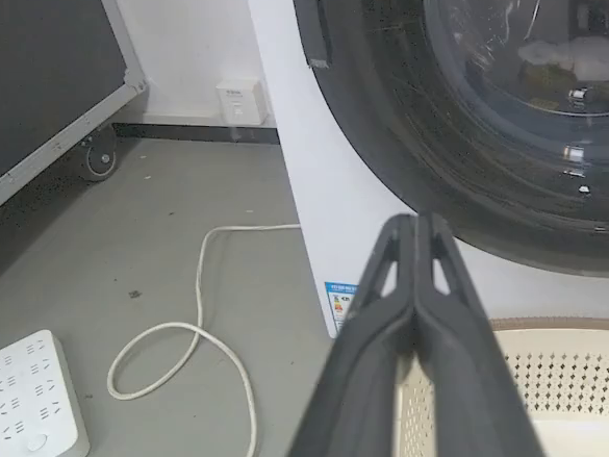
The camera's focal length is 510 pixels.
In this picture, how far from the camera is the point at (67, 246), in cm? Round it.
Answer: Close to 110 cm.
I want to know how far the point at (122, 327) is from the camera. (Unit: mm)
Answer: I'd estimate 885 mm.
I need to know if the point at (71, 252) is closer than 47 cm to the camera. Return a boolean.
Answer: False
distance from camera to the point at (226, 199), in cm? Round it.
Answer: Roughly 113 cm from the viewpoint.
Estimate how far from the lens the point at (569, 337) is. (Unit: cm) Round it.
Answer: Roughly 52 cm.
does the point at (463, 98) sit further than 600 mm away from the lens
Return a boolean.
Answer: False
